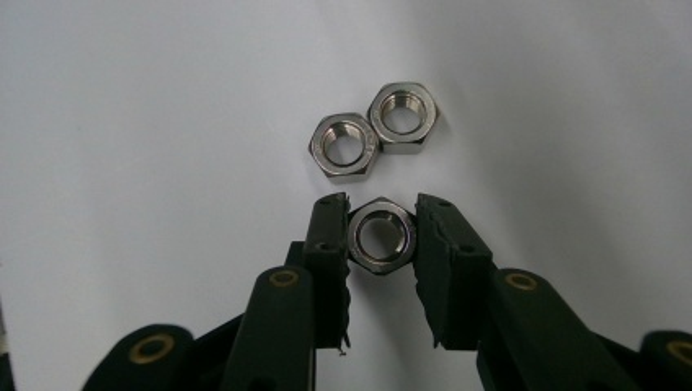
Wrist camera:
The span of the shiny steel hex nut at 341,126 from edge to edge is 2.1 cm.
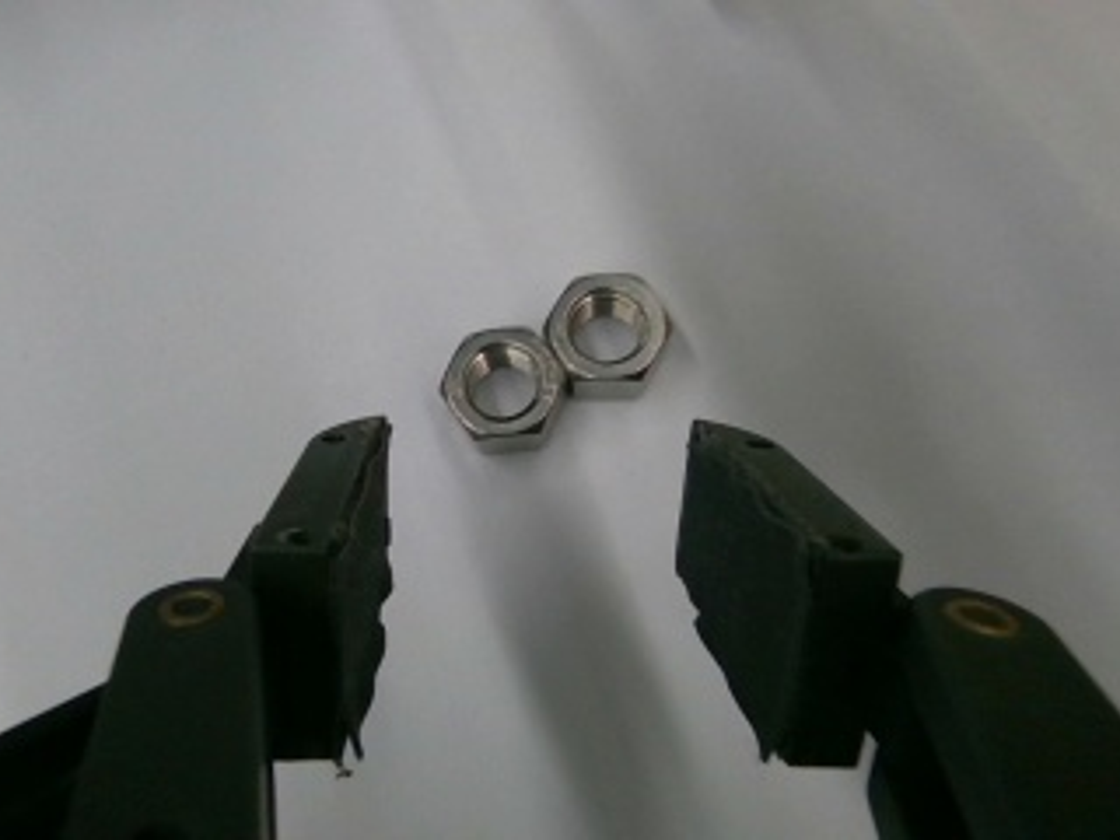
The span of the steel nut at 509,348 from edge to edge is 2.3 cm.
